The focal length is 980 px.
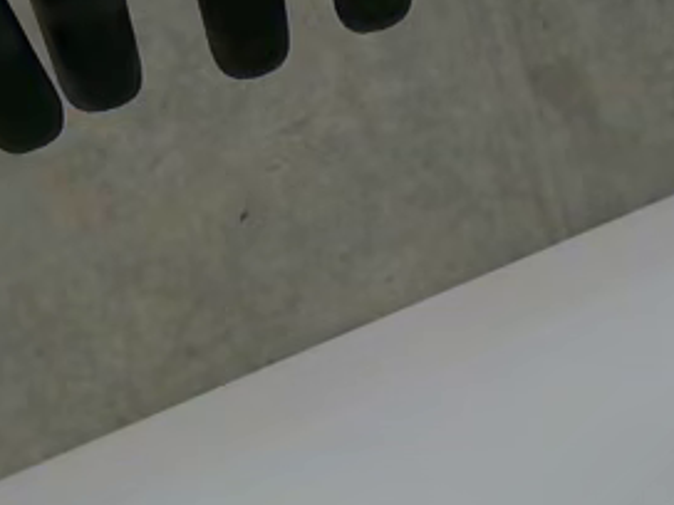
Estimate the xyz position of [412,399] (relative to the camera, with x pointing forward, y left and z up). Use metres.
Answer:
(0.498, -0.039, -0.077)

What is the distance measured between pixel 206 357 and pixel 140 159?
13.6 centimetres

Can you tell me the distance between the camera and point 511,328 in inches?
21.81

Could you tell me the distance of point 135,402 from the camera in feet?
2.128

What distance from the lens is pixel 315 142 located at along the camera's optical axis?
2.160ft

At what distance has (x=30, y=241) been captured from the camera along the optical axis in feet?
2.056

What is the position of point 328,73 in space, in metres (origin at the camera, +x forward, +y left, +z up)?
(0.656, 0.005, 0.116)

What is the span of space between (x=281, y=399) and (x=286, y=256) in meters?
0.118

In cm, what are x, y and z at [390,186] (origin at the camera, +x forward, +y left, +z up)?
(67.2, -3.7, 4.4)

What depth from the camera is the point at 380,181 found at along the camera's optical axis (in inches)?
26.36

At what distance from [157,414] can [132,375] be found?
3.1cm

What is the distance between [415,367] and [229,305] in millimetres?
161

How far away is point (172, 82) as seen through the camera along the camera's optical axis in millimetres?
636

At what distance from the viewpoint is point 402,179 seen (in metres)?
0.673

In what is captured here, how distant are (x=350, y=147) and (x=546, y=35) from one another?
0.520 feet

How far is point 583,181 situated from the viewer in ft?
2.299

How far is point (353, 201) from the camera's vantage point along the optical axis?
2.189 feet

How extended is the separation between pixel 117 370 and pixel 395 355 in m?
0.191
